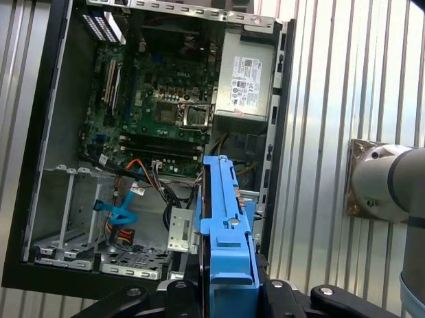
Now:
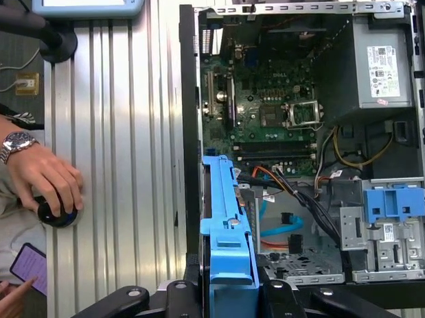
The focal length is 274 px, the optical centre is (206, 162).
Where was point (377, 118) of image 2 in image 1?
[255, 130]
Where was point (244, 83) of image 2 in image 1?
[147, 77]
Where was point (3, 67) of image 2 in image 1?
out of view
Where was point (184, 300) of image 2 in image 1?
on the gripper
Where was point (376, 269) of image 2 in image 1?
hidden
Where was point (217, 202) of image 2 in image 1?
moved
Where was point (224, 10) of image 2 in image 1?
out of view
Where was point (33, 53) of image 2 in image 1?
hidden
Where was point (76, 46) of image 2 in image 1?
out of view
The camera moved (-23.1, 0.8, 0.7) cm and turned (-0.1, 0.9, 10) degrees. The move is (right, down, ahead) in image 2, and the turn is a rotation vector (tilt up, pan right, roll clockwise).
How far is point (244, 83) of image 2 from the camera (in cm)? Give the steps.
In image 1: (147, 77)
Lens distortion: small
With the camera's turn undone = (147, 77) rotated by (0.1, -0.9, -10) degrees = (128, 88)
Parallax in x = 128 - 244 = -116 px
Pixels from centre = 128 - 206 = -78 px
Depth = (focal length * move right - pixels from centre * move ahead) / parallax = (274 * (-23.1) - (-78) * 0.7) / (-116) = (-6329.4 - (-54.6)) / (-116) = -6274.8 / (-116) = 54.1 cm
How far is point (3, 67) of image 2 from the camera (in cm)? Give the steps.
In image 1: out of view, so can't triangulate
Depth: about 139.6 cm
